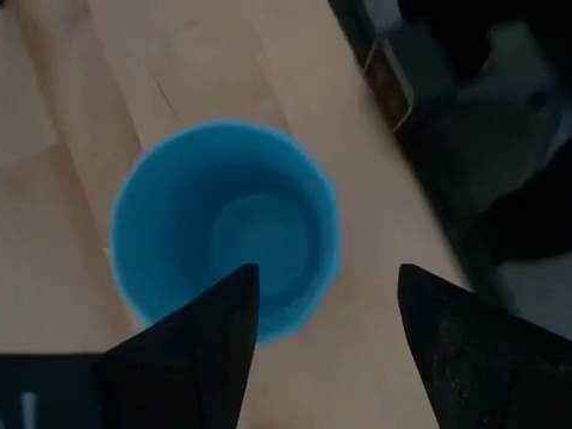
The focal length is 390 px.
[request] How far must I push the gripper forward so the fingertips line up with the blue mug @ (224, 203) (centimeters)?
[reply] 13.1 cm from the fingertips.
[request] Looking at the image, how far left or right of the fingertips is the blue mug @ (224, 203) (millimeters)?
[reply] Best guess: 58 mm to the left.
